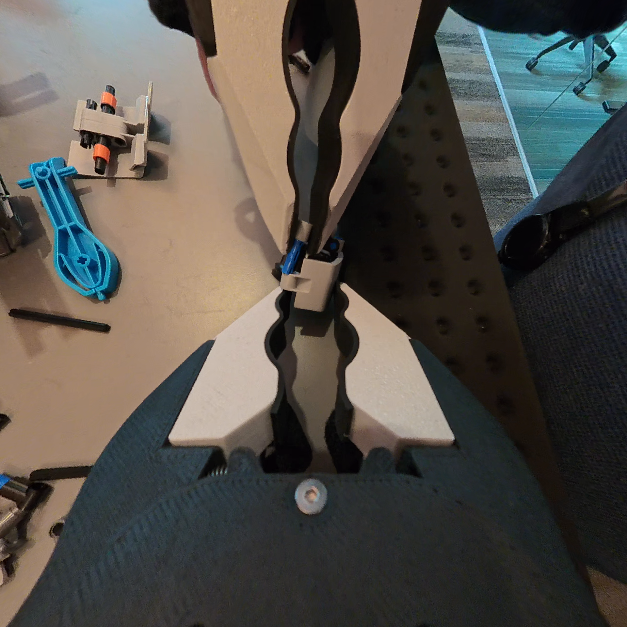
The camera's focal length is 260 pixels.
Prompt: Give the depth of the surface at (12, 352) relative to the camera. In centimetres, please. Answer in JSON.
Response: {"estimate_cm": 13.3}

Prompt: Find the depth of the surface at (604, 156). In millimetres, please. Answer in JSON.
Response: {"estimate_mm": 137}

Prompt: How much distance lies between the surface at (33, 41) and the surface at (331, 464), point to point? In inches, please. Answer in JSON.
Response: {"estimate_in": 13.4}

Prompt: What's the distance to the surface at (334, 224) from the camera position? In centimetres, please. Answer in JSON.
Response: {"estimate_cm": 11.3}

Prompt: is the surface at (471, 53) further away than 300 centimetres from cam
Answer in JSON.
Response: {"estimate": false}

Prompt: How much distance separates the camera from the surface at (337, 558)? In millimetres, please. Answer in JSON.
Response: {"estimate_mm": 42}

